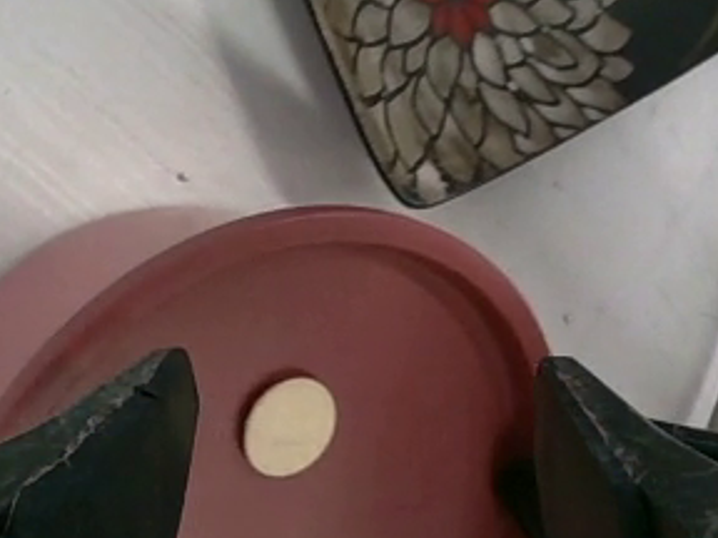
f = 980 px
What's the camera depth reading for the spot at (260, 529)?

203 mm

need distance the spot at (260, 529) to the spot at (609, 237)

188 mm

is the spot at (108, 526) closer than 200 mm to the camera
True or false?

true

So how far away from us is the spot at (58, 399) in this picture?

168 mm

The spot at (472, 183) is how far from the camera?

270 mm

